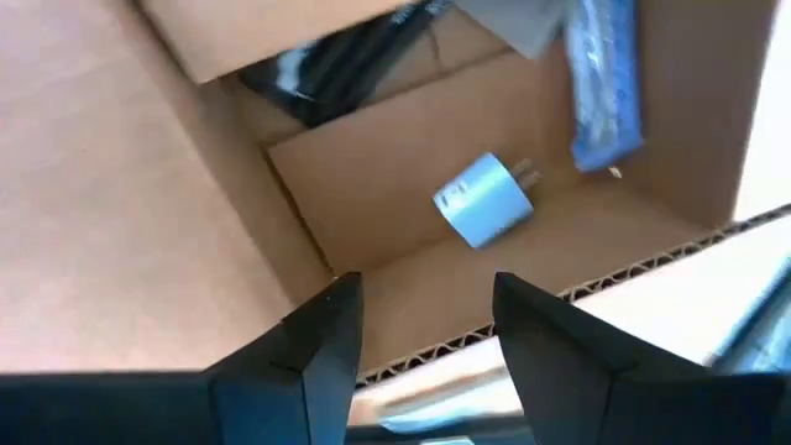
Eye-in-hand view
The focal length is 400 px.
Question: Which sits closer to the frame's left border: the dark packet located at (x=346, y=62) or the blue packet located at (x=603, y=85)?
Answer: The dark packet

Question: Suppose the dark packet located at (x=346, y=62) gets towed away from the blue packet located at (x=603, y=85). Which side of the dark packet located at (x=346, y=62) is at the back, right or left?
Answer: Right

